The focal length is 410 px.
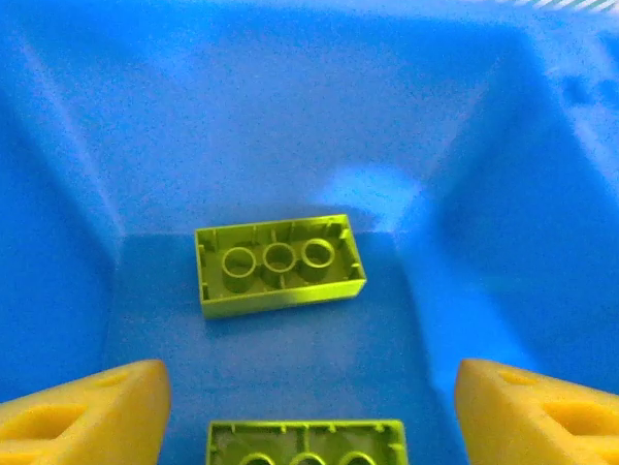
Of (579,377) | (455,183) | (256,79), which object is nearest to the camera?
(579,377)

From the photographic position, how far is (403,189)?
0.17 meters

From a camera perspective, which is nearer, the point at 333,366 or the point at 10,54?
the point at 10,54

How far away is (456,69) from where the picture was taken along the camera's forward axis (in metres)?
0.12

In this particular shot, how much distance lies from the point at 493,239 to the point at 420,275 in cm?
5.2

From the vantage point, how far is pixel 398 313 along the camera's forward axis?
0.18 meters

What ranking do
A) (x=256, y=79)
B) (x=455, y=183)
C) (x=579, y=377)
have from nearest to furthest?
1. (x=579, y=377)
2. (x=256, y=79)
3. (x=455, y=183)

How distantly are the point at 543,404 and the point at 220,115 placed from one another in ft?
0.36

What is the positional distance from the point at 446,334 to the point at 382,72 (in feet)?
0.32

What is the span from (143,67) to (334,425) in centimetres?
12.2

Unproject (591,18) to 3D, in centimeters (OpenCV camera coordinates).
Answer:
(8.1, -6.2, 11.6)

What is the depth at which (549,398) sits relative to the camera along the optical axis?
0.07 metres

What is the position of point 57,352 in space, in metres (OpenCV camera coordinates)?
(-0.077, 0.037, 0.123)

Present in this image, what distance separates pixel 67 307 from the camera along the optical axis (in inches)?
5.14

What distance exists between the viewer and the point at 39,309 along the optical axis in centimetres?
11.5

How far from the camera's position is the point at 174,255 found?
176 millimetres

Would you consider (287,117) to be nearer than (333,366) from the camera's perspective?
Yes

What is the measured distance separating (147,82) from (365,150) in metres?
0.07

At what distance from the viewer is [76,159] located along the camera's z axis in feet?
0.44

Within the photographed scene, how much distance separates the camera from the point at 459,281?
0.479ft

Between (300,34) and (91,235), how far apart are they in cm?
10.4

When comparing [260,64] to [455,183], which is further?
[455,183]

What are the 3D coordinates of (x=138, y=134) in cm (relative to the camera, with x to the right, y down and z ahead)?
(-5.5, -3.2, 13.0)
